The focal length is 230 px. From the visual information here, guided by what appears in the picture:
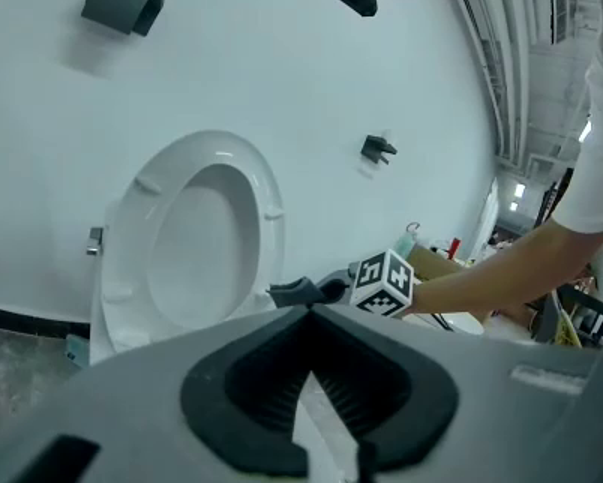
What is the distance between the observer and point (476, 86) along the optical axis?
148.2 cm

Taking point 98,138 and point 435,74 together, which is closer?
point 98,138

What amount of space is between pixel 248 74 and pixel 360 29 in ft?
1.886

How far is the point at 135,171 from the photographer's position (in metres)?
0.542

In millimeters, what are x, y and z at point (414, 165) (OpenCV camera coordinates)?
(754, -481, 1341)

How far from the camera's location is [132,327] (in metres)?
0.351

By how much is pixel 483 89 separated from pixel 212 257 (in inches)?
111.74

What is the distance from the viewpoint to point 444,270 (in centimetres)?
150.6

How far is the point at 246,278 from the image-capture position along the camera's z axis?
1.626 feet

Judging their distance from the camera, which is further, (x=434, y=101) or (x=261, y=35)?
(x=434, y=101)

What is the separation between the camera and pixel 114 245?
30.4 cm

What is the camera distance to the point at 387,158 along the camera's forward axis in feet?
3.773

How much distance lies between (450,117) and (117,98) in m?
2.008

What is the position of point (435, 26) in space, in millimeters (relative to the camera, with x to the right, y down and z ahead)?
(866, -1309, 891)

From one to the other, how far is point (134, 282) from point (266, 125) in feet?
2.039

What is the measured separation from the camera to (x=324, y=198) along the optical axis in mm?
1029

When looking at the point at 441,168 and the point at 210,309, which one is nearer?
the point at 210,309

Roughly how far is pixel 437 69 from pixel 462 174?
46.94 inches

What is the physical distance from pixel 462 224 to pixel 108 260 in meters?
3.139

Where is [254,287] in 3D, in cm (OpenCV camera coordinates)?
(-10.3, 10.2, 50.0)

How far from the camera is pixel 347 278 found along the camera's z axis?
1.306 feet

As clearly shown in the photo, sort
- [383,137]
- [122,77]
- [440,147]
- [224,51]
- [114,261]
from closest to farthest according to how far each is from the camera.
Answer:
[114,261] → [122,77] → [224,51] → [383,137] → [440,147]

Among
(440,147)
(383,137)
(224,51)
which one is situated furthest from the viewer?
(440,147)
